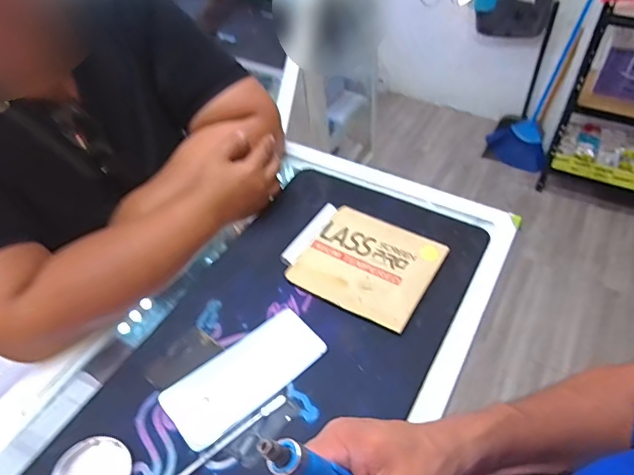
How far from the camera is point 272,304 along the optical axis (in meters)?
0.523

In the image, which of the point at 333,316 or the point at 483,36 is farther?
the point at 483,36

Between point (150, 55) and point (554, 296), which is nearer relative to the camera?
point (150, 55)

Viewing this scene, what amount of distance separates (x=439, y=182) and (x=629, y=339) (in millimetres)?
1094

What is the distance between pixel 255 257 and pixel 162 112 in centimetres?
23.8

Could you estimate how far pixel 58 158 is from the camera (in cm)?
57.4

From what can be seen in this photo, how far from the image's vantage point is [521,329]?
1.505 meters

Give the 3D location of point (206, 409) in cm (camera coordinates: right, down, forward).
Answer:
(-10.7, 17.2, 44.7)

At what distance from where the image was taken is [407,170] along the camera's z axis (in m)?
2.206

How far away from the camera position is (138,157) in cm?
63.4

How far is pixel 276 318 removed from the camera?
1.675ft

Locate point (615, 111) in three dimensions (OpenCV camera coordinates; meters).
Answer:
(1.213, -0.507, 1.719)

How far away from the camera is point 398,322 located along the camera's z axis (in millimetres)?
485

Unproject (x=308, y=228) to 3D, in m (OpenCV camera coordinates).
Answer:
(-0.008, -0.009, 0.585)

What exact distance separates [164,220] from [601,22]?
163.3 centimetres

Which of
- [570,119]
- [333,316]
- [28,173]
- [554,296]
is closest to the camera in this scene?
[333,316]

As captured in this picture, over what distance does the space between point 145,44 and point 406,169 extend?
1.745m

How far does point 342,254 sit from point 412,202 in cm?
13.6

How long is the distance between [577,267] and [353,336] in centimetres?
160.6

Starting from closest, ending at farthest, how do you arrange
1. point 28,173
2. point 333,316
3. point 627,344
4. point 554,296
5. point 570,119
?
point 333,316 → point 28,173 → point 627,344 → point 554,296 → point 570,119

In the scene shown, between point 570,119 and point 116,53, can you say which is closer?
point 116,53

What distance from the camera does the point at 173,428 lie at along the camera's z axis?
43.8 centimetres

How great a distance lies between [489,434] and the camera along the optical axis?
0.986ft
